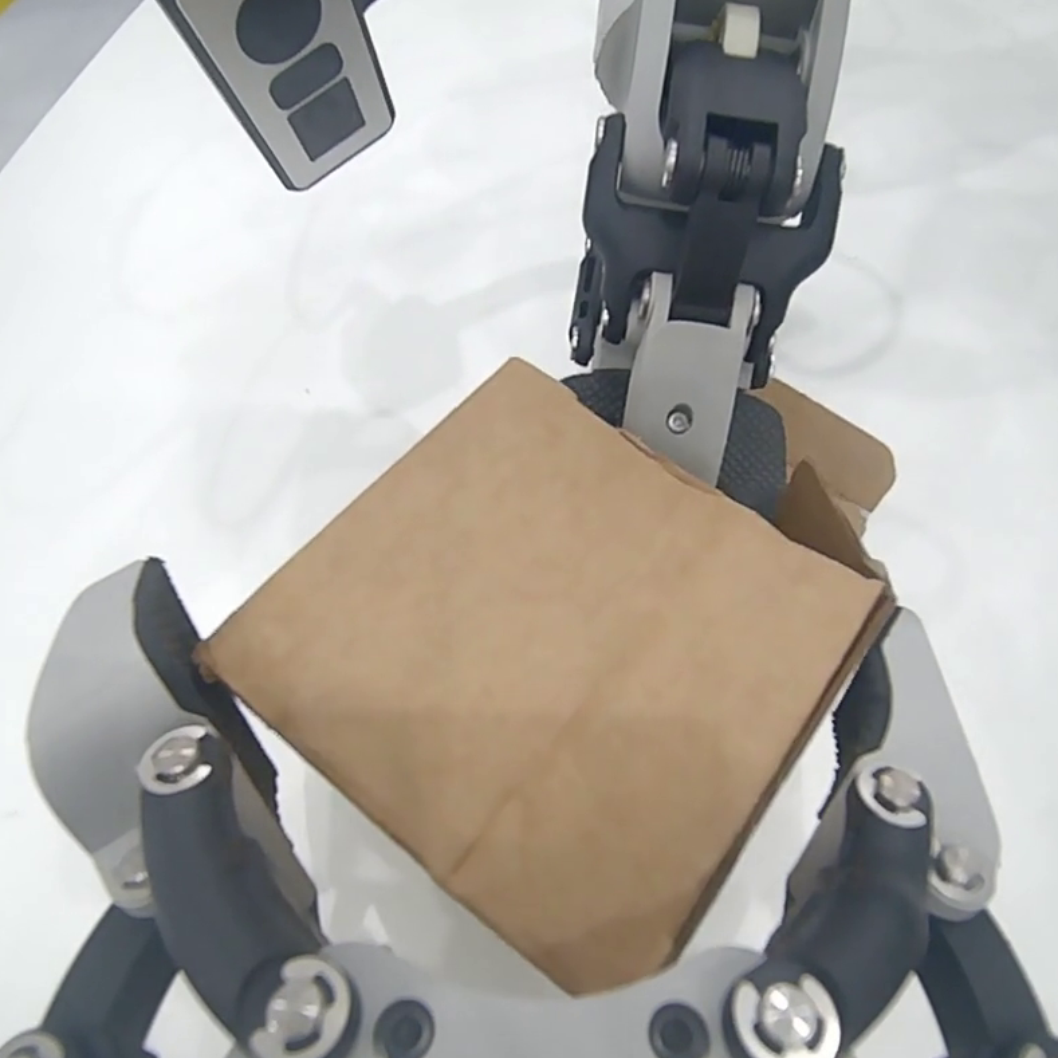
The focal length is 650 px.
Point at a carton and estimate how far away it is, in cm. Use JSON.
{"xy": [531, 723], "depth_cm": 9.4}
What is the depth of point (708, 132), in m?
0.107
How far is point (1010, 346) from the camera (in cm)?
24.2
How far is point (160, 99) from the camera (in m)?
0.306
